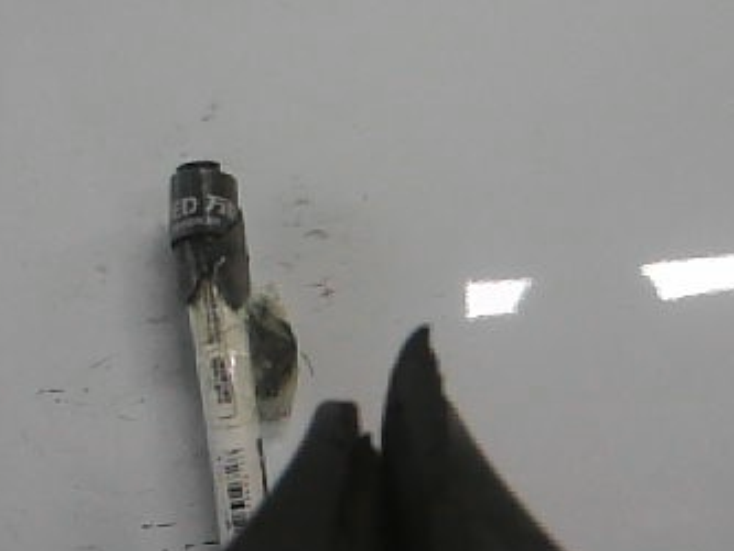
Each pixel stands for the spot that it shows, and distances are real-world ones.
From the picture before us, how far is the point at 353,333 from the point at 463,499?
23.3 cm

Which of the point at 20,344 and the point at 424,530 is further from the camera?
the point at 20,344

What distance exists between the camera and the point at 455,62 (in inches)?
13.35

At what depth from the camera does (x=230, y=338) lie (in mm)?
308

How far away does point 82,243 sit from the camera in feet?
1.097

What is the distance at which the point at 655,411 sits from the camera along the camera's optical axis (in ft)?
1.064

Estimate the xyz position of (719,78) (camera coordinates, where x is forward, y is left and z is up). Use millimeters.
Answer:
(336, -111, 62)

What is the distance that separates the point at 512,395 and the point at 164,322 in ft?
0.354

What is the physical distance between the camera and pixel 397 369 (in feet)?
0.414

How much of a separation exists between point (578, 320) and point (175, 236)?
0.123m

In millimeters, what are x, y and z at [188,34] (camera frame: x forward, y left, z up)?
(342, 57, 77)

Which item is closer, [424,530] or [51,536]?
[424,530]

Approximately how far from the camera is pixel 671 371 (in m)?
0.326

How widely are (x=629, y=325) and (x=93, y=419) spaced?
0.164m

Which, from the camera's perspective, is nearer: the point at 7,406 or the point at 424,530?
the point at 424,530

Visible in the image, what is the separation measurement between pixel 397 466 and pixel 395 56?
24.3 cm

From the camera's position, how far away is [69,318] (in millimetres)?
332

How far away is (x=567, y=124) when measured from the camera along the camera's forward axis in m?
0.335

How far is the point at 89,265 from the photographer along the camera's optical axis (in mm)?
334

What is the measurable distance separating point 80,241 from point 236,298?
0.193ft

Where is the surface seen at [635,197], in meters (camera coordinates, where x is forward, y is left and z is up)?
(0.332, -0.083, 0.024)
